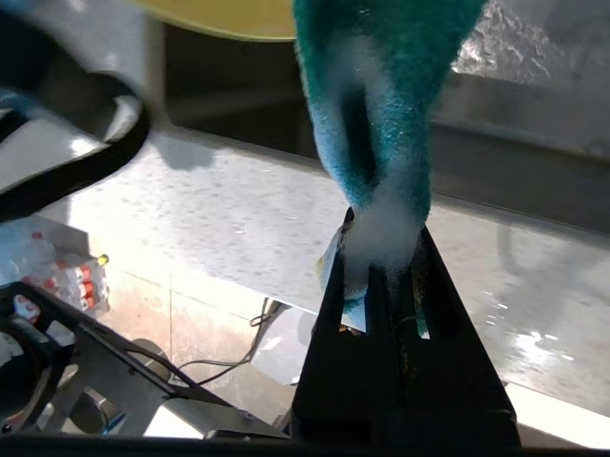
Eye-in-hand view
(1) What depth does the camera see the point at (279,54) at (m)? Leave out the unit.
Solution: 0.377
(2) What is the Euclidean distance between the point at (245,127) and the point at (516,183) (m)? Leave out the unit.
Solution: 0.197
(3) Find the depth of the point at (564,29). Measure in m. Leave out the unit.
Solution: 0.326
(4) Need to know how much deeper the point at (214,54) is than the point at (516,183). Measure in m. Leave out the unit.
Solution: 0.052
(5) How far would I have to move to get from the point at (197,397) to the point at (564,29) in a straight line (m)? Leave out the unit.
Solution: 0.474
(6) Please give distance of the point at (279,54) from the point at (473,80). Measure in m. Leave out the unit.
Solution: 0.180
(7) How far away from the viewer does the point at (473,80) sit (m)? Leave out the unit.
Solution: 0.369
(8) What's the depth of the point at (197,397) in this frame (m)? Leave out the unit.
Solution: 0.419
